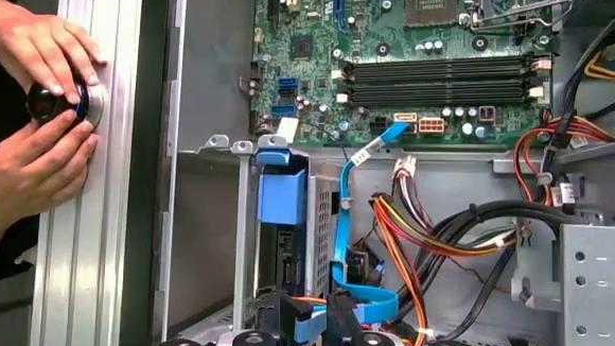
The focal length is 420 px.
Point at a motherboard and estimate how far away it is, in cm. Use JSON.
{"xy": [404, 10], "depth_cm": 35.7}
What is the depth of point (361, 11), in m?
0.370
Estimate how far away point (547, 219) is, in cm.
23.7
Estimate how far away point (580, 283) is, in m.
0.176
